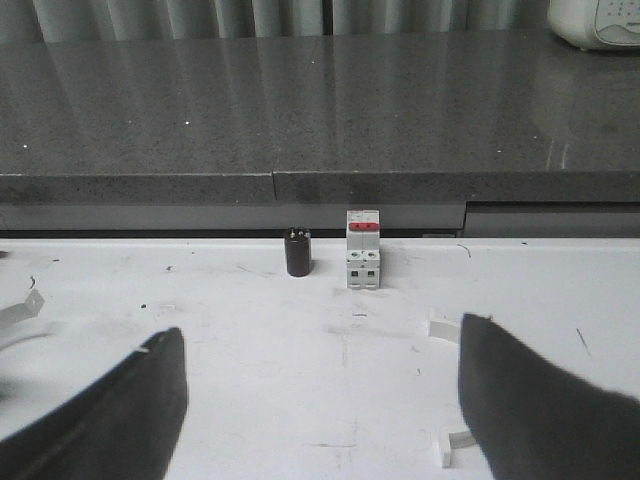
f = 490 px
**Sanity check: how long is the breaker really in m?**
~0.084 m

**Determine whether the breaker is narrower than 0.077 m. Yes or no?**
Yes

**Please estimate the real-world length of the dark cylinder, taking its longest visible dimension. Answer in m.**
~0.058 m

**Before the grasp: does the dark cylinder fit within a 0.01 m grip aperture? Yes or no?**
No

